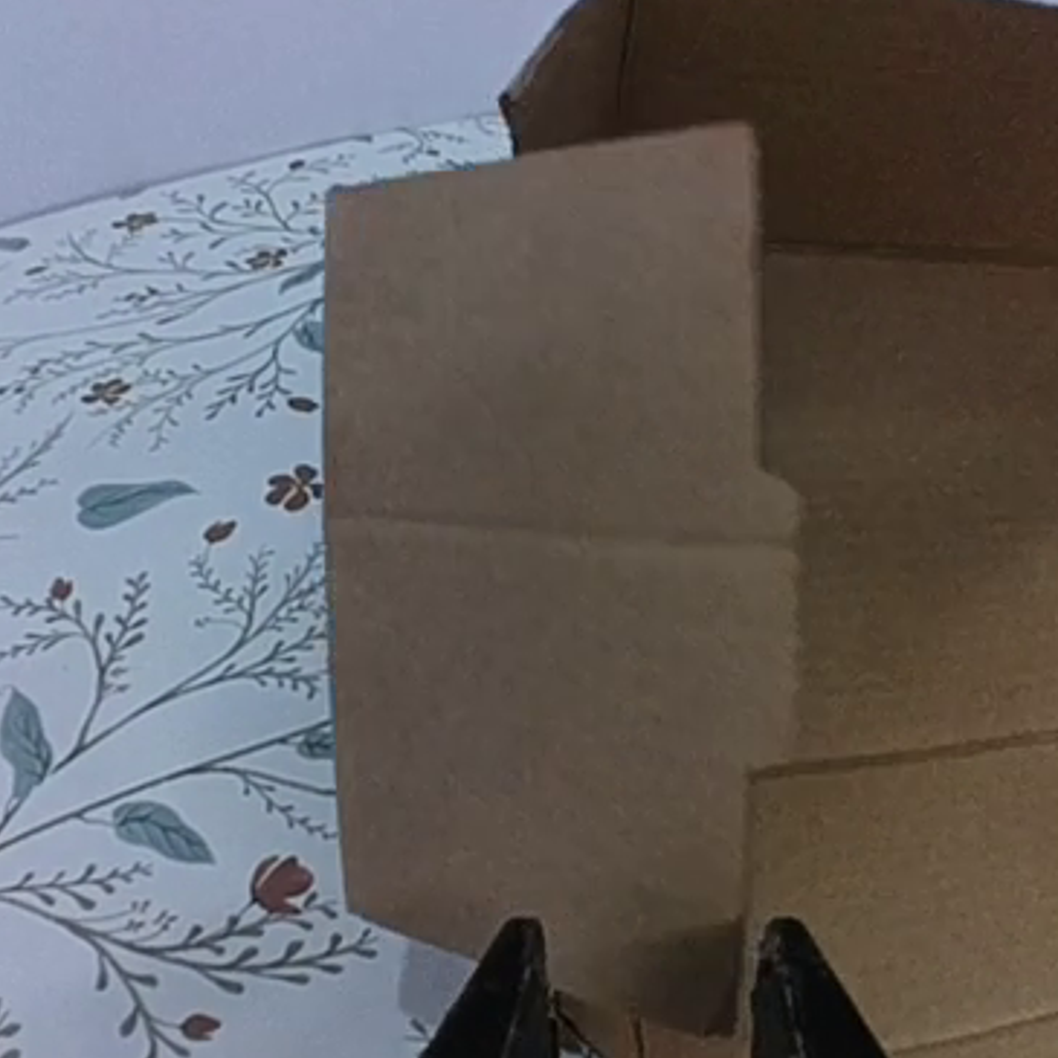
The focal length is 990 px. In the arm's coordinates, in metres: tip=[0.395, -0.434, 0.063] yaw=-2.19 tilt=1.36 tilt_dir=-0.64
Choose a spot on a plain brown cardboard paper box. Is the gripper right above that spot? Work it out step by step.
Plain brown cardboard paper box: at (1013, 885)
Going straight down, the gripper lands at: (646, 1002)
Error right in the picture ≈ 0.074 m
Error up in the picture ≈ 0.043 m
Picture right, in the arm's axes = (cos(yaw), sin(yaw)) = (cos(-2.19), sin(-2.19)) = (-0.580, -0.814)
Picture up, in the arm's axes = (-sin(yaw), cos(yaw)) = (0.814, -0.580)
Move = error right × picture right + error up × picture up = 0.074 × (-0.580, -0.814) + 0.043 × (0.814, -0.580) = (-0.008, -0.085) m
Target = tip + move = (0.395, -0.434) + (-0.008, -0.085) = (0.387, -0.519) m
Distance to move = √((-0.008)² + (-0.085)²) = 0.085 m
Lined up (within 0.02 m)? 0.085 ≥ 0.02, so no
